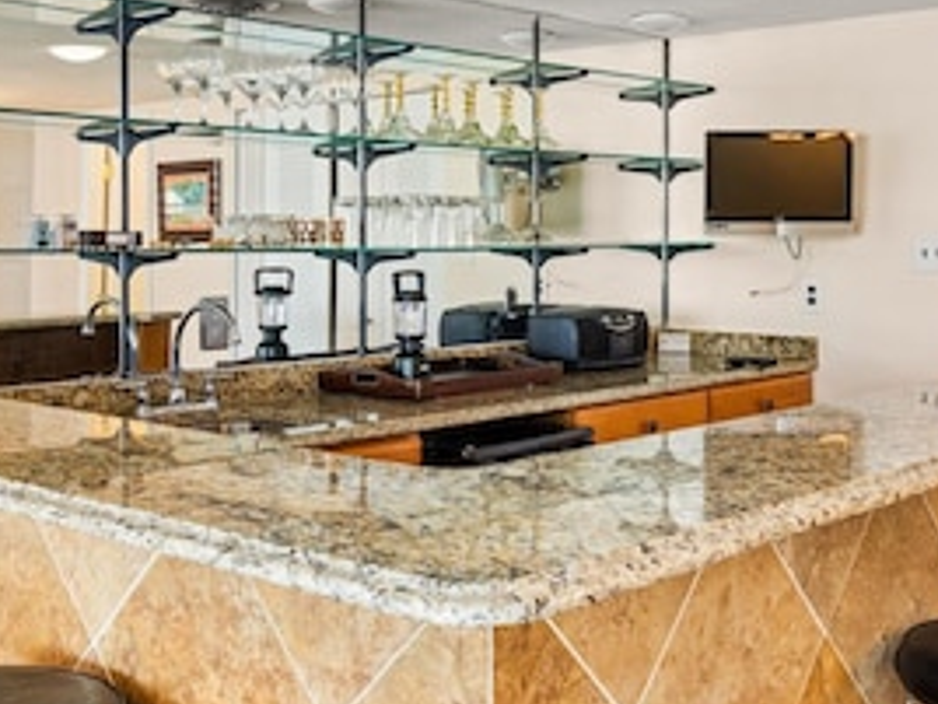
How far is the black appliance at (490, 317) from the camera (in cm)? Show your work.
Opposite edges: (438, 320), (530, 312)
Physical size ≈ 32.2 cm
Size in the image = √((530 − 438)² + (320 − 312)²) = 92 px
Focal length ≈ 1290 px
Distance = focal length × physical size / size in the image = 1290 × 32.2 / 92 = 451.5 cm
